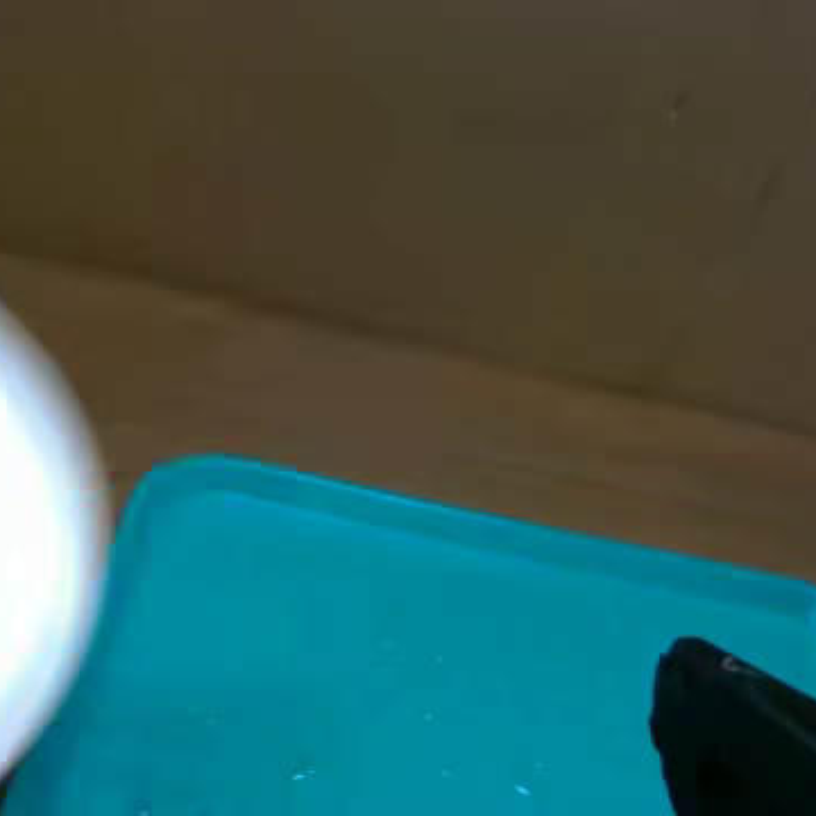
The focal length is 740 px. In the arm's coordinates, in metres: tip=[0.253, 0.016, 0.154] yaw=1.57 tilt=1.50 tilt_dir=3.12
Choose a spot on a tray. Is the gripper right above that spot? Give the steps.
Tray: at (481, 658)
Spot straight below the gripper: below the image
Gap right in the image: about 0.124 m
Gap up in the image: about 0.164 m
Image right, in the arm's axes = (cos(yaw), sin(yaw)) = (cos(1.57), sin(1.57)) = (0.001, 1.000)
Image up, in the arm's axes = (-sin(yaw), cos(yaw)) = (-1.000, 0.001)
Move = gap right * image right + gap up * image up = 0.124 * (0.001, 1.000) + 0.164 * (-1.000, 0.001) = (-0.164, 0.124) m
Goal = tip + move = (0.253, 0.016) + (-0.164, 0.124) = (0.089, 0.140) m
Distance to move = sqrt((-0.164)^2 + 0.124^2) = 0.206 m
Lined up (within 0.02 m)? 0.206 >= 0.02, so no
